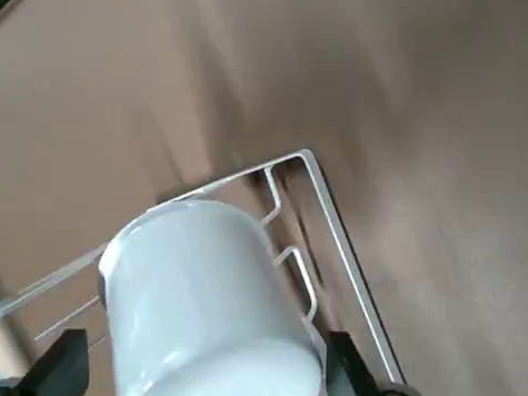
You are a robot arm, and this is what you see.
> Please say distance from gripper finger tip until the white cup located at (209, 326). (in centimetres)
around 4.2 cm
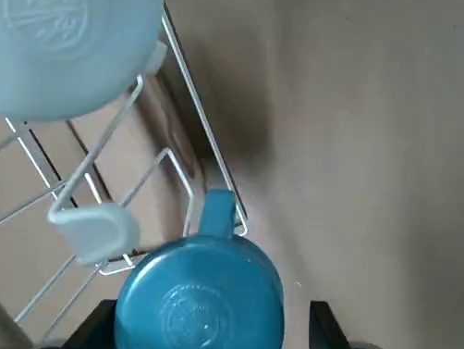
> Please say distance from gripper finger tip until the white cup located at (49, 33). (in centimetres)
around 11.9 cm
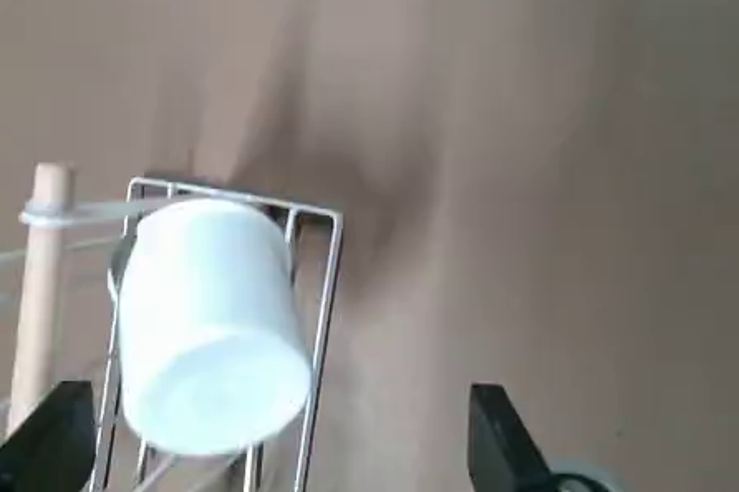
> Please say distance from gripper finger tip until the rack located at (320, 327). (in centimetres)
around 20.9 cm
